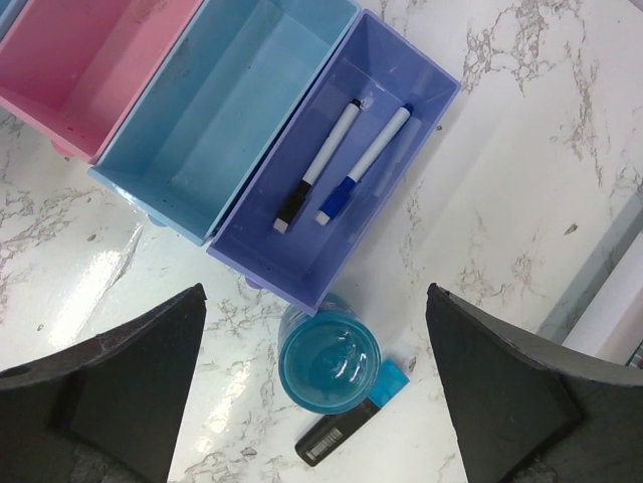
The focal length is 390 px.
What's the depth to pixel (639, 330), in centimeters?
Approximately 29.7 cm.
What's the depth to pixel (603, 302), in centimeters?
Approximately 29.9 cm.
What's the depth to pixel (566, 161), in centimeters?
Approximately 32.1 cm.
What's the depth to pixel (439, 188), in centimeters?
Approximately 31.3 cm.
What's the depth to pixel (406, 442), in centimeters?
Approximately 32.9 cm.
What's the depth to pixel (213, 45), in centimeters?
Approximately 26.0 cm.
